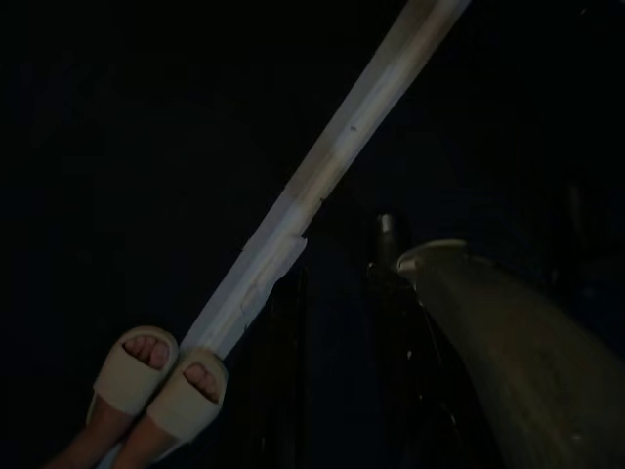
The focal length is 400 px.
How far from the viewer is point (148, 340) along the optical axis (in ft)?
2.230

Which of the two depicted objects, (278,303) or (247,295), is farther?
(247,295)

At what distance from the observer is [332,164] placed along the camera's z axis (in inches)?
24.91

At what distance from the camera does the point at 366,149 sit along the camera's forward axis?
0.608 metres

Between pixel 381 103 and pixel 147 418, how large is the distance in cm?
64.5

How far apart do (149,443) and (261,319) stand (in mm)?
723

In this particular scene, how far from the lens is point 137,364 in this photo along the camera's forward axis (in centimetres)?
66.0

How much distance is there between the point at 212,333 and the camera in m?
0.685

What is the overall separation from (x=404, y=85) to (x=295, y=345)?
59.0 cm

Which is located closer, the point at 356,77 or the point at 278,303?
the point at 278,303

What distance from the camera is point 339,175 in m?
0.636

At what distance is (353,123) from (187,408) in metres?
0.538

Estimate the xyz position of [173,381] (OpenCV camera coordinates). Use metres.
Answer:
(-0.244, 0.255, 0.677)

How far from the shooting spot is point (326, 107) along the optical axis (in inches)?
23.54

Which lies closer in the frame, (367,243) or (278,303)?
(278,303)

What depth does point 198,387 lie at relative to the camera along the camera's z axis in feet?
2.217

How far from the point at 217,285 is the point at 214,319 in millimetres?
64

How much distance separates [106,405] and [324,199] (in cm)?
50.0

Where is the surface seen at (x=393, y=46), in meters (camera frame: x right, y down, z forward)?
(0.110, -0.268, 0.571)

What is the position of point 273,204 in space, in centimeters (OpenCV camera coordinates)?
(-6.8, -4.5, 63.9)

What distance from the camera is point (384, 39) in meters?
0.573
